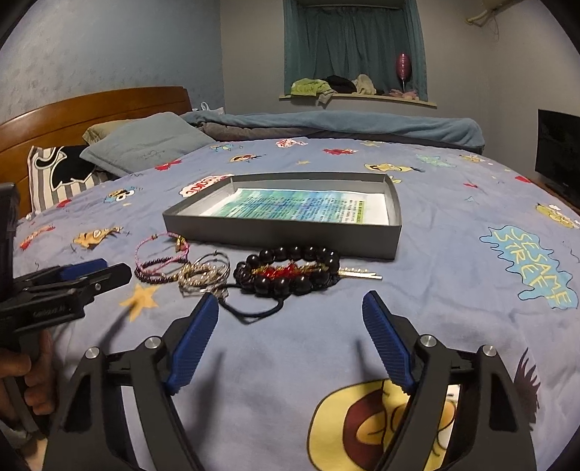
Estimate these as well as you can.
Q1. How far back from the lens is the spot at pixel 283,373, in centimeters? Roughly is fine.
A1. 12 centimeters.

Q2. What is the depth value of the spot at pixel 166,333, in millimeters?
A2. 76 millimeters.

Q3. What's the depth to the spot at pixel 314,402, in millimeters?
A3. 97 millimeters.

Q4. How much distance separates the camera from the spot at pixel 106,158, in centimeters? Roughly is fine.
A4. 70 centimeters.

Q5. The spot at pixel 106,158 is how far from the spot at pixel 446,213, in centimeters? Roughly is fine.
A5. 112 centimeters.

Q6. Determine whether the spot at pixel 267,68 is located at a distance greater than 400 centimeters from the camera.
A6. No.

